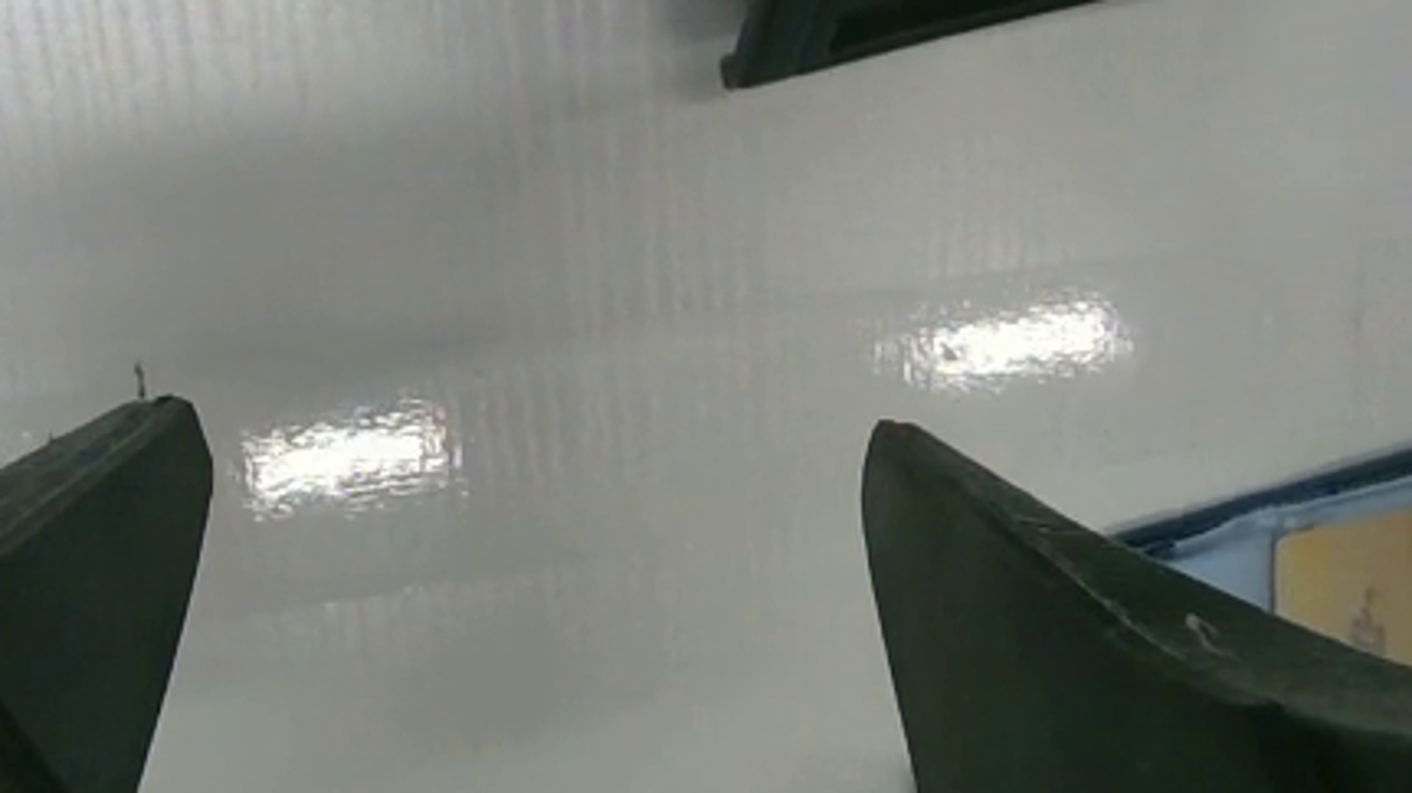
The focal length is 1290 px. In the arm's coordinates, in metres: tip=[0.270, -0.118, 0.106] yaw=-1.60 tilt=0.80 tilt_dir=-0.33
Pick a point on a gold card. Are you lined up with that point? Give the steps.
Gold card: pixel (1374, 581)
Where the gripper would land if it went straight down: (391, 310)
Gap right in the image ≈ 0.237 m
Gap up in the image ≈ -0.073 m
Image right, in the arm's axes = (cos(yaw), sin(yaw)) = (cos(-1.60), sin(-1.60)) = (-0.029, -1.000)
Image up, in the arm's axes = (-sin(yaw), cos(yaw)) = (1.000, -0.029)
Move = gap right × image right + gap up × image up = 0.237 × (-0.029, -1.000) + (-0.073) × (1.000, -0.029) = (-0.080, -0.235) m
Target = tip + move = (0.270, -0.118) + (-0.080, -0.235) = (0.190, -0.353) m
Distance to move = √((-0.080)² + (-0.235)²) = 0.248 m
Lined up (within 0.02 m)? 0.248 ≥ 0.02, so no
